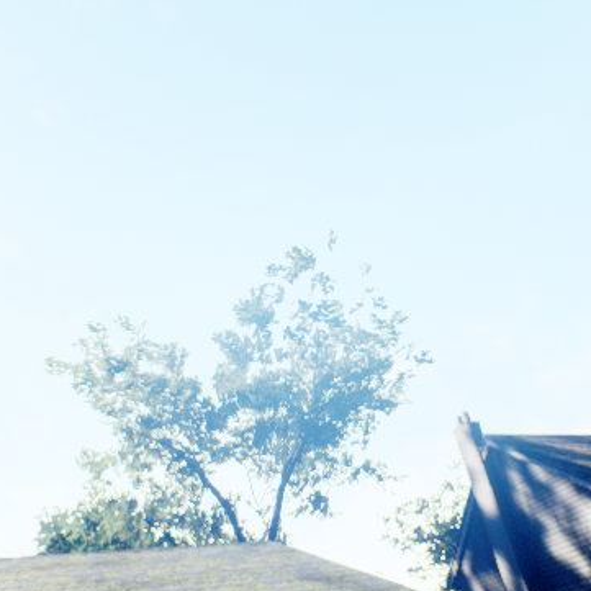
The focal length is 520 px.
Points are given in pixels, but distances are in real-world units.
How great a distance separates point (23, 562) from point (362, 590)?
6.00 m

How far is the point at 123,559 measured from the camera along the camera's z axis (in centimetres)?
876

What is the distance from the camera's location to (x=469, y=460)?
69.6 ft

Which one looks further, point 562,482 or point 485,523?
point 485,523

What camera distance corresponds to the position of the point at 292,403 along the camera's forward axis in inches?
970

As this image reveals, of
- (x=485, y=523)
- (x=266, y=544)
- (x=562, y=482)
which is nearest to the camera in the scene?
(x=266, y=544)

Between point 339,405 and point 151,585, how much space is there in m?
20.2

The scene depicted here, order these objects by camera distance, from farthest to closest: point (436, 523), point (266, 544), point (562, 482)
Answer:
point (436, 523) → point (562, 482) → point (266, 544)

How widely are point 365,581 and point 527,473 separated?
14.9 m

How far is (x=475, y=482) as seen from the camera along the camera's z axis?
20.7m

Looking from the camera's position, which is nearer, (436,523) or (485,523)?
(485,523)

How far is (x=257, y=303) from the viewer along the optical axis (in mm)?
27198

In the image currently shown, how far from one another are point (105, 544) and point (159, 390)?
49.7 m

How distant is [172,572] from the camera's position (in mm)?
7482

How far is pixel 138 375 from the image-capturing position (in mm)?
27950

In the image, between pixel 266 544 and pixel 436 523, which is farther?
pixel 436 523

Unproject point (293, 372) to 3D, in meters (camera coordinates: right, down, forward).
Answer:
(-0.14, 4.02, 27.27)

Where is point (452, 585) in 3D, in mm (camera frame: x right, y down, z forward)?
(6522, 12104, 21775)

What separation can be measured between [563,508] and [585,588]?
2368 mm

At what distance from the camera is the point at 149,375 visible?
81.7 feet

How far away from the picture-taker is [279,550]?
940 centimetres

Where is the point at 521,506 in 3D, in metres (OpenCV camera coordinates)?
(8.23, 7.73, 19.24)

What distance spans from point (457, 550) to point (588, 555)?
20.1ft
